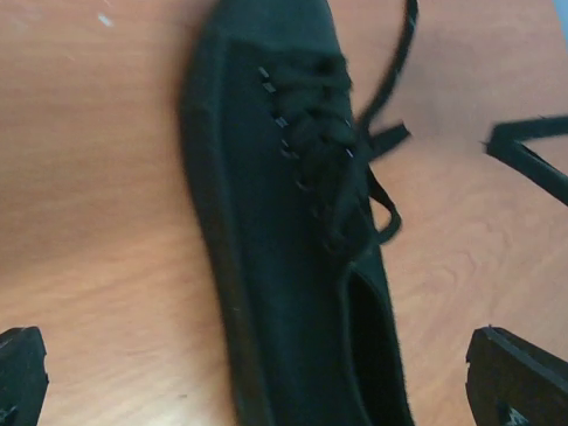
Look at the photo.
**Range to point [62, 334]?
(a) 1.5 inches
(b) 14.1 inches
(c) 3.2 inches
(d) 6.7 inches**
d

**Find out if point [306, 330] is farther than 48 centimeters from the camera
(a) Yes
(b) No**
b

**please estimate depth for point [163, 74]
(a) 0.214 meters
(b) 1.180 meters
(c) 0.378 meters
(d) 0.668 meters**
a

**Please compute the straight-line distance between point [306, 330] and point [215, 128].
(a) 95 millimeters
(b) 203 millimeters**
a

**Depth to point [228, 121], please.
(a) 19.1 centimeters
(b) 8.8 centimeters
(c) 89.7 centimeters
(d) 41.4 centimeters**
a

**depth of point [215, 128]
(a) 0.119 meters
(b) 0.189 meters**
b

